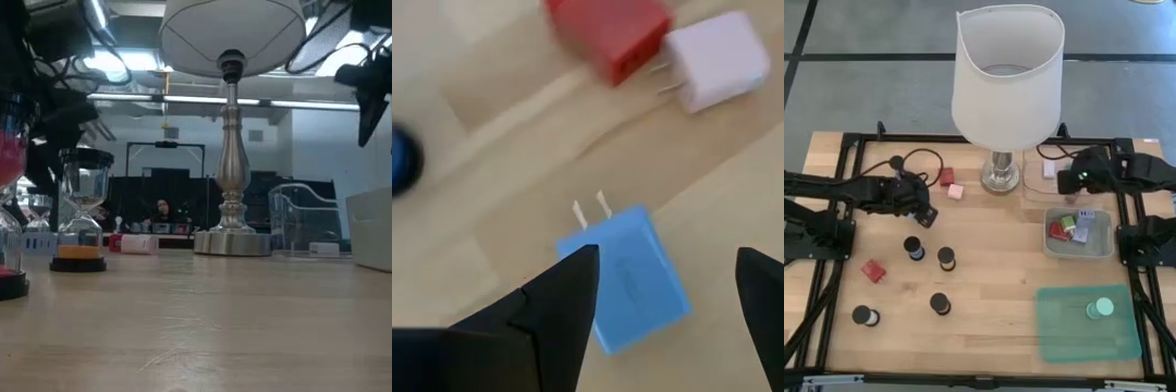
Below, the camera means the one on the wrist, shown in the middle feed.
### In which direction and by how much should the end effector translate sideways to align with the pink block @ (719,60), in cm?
Right: 3.4 cm.

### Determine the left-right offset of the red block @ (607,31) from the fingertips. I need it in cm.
Left: 2.4 cm.

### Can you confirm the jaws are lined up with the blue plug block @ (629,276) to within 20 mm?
No.

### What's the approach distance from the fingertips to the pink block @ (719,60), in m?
Around 0.100 m.

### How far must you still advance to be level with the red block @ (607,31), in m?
Around 0.104 m.

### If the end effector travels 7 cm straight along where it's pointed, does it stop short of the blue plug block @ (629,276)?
No.

